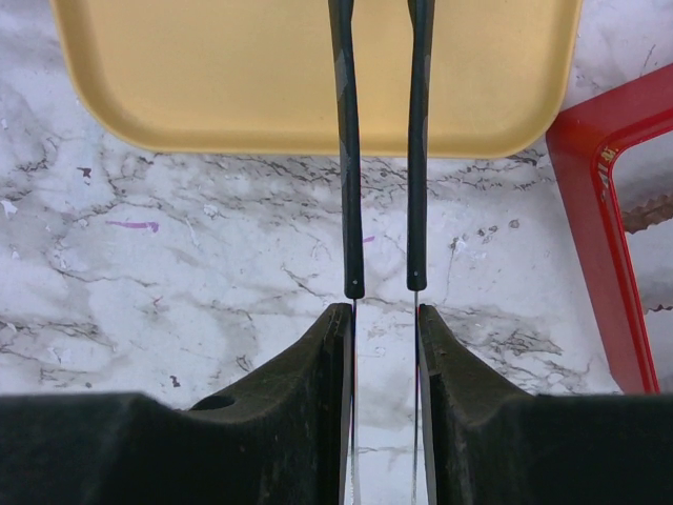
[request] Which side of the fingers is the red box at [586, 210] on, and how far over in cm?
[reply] 9.3 centimeters to the right, roughly.
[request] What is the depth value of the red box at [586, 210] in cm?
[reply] Roughly 21.8 centimeters from the viewpoint.
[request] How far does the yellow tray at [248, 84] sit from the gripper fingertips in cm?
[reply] My estimate: 13.4 centimeters.
